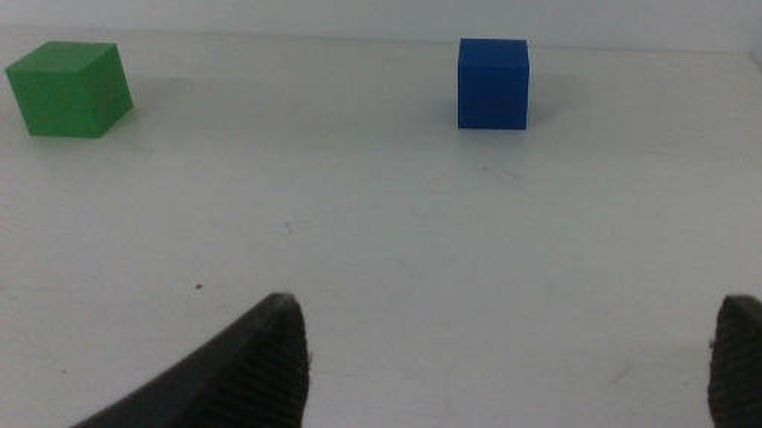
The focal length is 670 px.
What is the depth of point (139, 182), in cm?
42.9
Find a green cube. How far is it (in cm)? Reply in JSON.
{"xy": [69, 87], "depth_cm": 45.6}
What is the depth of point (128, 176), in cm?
43.6
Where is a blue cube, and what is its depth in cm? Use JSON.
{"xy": [492, 82], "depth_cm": 47.3}
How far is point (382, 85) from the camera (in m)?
0.56
